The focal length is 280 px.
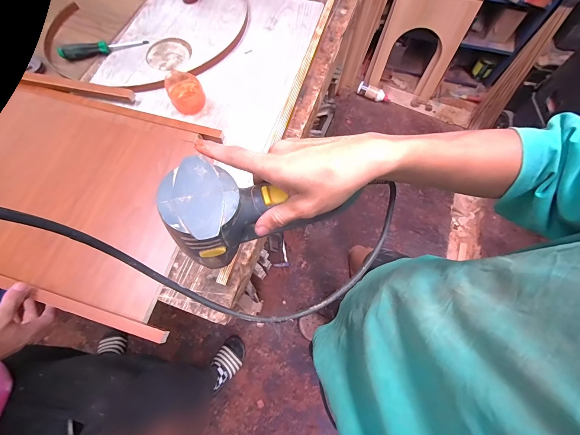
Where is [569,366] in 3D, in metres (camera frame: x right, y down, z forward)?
(0.170, 0.091, 0.170)

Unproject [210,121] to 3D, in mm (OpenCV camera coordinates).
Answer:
(-180, -218, 634)

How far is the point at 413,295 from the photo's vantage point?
0.37 m

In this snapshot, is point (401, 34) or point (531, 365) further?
point (401, 34)

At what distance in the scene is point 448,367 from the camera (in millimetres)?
237

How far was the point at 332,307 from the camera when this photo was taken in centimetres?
130.4

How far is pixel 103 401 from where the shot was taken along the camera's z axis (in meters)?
0.60

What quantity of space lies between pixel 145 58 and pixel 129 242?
49.2 cm

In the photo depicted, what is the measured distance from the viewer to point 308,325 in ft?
4.04

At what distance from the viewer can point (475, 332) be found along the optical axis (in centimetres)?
24.9

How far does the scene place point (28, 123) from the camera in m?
0.62

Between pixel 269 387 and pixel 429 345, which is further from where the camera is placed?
pixel 269 387

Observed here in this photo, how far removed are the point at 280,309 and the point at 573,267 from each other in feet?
3.73

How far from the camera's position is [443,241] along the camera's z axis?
1385mm

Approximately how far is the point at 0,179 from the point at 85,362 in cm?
43.2

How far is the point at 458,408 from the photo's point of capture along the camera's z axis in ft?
0.69

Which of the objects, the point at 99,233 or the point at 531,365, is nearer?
the point at 531,365

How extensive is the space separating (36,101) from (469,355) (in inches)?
35.55

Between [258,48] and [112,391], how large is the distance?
0.88 metres

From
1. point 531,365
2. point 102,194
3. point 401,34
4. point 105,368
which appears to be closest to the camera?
point 531,365

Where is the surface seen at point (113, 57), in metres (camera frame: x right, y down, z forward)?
(-0.443, -0.402, 0.706)

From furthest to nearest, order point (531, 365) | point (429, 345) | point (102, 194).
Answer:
point (102, 194)
point (429, 345)
point (531, 365)

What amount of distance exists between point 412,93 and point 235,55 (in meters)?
1.36
